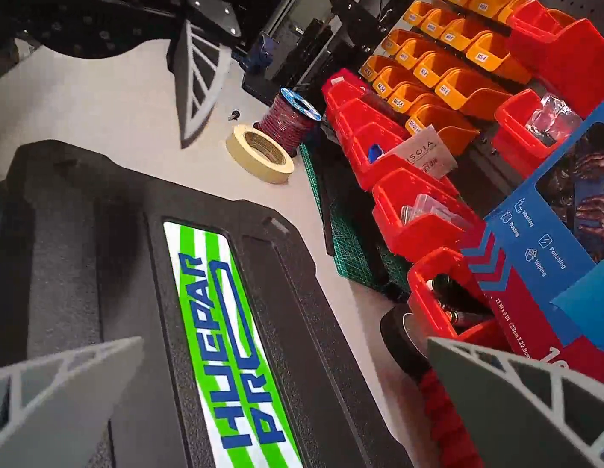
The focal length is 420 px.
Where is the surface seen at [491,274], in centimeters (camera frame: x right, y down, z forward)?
(16.4, 3.4, 35.4)

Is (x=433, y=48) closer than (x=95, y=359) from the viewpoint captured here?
No

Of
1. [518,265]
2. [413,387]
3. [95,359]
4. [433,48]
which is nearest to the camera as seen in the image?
[95,359]

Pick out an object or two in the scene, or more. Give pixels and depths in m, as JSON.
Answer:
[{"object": "tool box", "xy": [196, 380], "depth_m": 0.180}]

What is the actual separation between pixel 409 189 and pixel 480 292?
17.7 cm

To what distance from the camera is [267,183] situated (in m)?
0.636

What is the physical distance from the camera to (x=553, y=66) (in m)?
0.449

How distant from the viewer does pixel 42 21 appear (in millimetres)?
187

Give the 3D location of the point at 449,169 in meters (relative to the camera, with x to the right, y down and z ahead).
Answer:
(0.238, -0.103, 0.665)

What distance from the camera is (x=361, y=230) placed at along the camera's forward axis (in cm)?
71.2

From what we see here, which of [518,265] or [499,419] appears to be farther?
[518,265]

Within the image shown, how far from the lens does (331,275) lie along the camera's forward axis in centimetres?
55.8

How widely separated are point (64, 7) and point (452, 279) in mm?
375

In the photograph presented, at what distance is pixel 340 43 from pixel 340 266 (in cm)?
61.0

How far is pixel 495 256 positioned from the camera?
1.170 feet

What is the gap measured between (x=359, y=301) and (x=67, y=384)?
49.7cm

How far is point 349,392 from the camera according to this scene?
229mm

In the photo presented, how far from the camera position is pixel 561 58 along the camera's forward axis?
0.440 m
